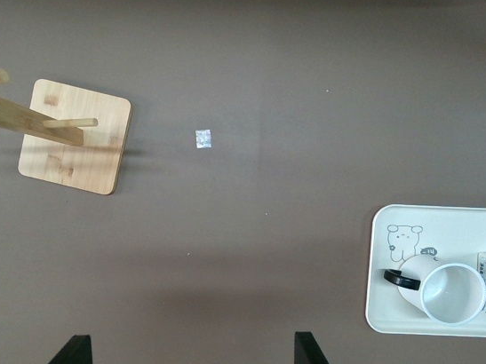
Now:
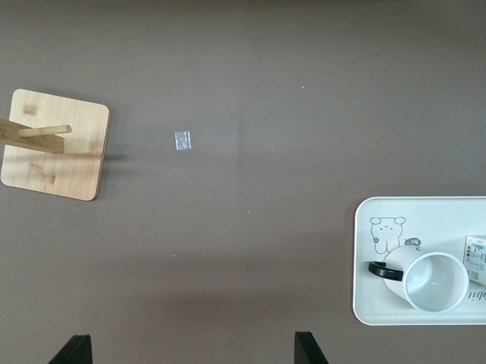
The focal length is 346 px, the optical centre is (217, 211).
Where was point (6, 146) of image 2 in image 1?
[25, 136]
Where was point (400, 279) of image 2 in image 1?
[416, 288]
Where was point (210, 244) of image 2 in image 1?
[225, 244]
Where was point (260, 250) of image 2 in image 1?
[276, 253]
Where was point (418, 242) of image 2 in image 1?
[434, 252]
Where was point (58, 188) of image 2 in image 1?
[75, 181]
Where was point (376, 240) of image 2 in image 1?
[392, 247]
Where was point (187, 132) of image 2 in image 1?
[207, 130]
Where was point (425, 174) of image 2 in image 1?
[444, 184]
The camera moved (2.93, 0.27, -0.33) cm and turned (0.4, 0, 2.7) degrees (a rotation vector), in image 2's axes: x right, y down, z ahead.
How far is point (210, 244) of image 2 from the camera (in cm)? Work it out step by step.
Same point in image 1: (225, 244)
Lens distortion: small
Corrected for the turn = (225, 244) rotated by (-0.4, 0, -2.7) degrees = (227, 246)
Parallax in x = 227 - 210 = 17 px
Pixels from centre = 227 - 217 = 10 px
Depth = (focal length * move right - pixels from centre * move ahead) / parallax = (346 * 2.93 - 10 * (-0.33)) / 17 = (1013.78 - (-3.3)) / 17 = 1017.08 / 17 = 59.8 cm
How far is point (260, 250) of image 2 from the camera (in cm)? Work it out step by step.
Same point in image 1: (276, 253)
Lens distortion: small
Corrected for the turn = (276, 253) rotated by (-0.4, 0, -2.7) degrees = (278, 253)
Parallax in x = 278 - 260 = 18 px
Pixels from centre = 278 - 217 = 61 px
Depth = (focal length * move right - pixels from centre * move ahead) / parallax = (346 * 2.93 - 61 * (-0.33)) / 18 = (1013.78 - (-20.13)) / 18 = 1033.91 / 18 = 57.4 cm
